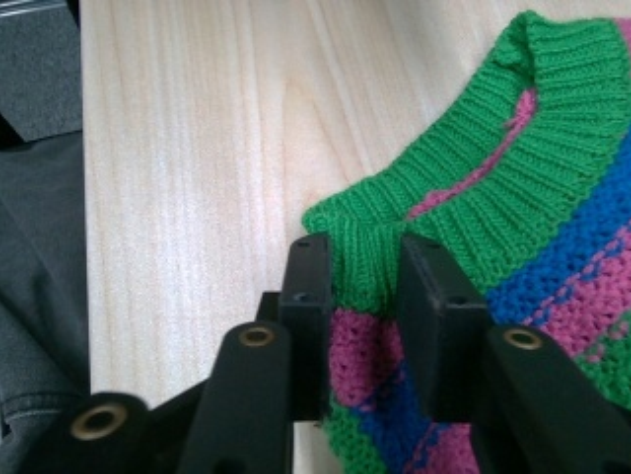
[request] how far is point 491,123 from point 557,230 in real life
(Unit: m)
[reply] About 0.052 m.
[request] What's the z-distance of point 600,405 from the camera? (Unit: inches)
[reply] About 2.0 in.
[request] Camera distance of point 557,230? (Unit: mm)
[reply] About 88 mm.
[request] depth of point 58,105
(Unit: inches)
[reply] About 37.4 in.
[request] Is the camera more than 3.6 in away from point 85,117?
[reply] Yes.
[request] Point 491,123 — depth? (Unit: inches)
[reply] About 5.0 in.
